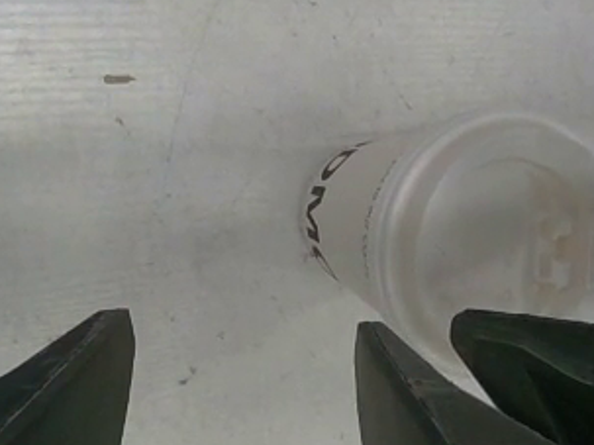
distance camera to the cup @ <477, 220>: 24.1 cm
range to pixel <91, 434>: 11.8 cm
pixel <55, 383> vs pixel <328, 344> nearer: pixel <55, 383>
